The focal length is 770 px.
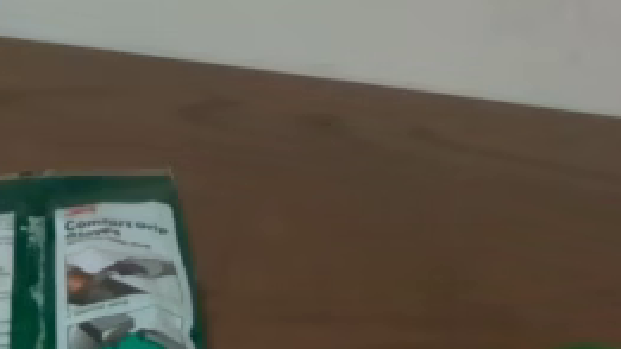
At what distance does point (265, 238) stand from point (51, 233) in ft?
0.40

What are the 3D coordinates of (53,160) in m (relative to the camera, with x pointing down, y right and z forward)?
(-0.009, -0.155, 0.449)

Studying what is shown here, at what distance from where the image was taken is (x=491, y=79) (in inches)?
25.68

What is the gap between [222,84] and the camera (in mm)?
592

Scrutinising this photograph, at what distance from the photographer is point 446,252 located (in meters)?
0.45

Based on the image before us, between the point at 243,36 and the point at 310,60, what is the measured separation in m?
0.06

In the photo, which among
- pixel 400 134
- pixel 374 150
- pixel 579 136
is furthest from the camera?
pixel 579 136

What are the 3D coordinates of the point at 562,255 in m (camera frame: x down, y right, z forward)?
(0.047, 0.142, 0.478)

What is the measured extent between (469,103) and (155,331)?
416 millimetres

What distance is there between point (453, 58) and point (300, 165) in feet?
0.65

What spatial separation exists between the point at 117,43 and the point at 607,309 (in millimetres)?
390

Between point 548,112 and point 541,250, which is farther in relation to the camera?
point 548,112

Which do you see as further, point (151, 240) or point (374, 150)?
point (374, 150)

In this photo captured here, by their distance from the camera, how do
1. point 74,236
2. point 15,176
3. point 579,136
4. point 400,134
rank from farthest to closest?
point 579,136 → point 400,134 → point 15,176 → point 74,236

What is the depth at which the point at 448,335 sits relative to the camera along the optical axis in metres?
0.39

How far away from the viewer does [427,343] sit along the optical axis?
38.4 cm

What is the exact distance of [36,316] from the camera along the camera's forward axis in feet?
1.02

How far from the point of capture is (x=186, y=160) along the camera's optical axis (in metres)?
0.48

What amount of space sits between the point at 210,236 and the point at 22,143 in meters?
0.14

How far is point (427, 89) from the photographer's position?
650 mm

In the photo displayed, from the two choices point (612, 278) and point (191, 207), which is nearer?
point (191, 207)

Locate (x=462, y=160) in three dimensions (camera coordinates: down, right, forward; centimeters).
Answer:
(-1.0, 10.2, 55.9)

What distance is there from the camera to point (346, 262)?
1.396ft
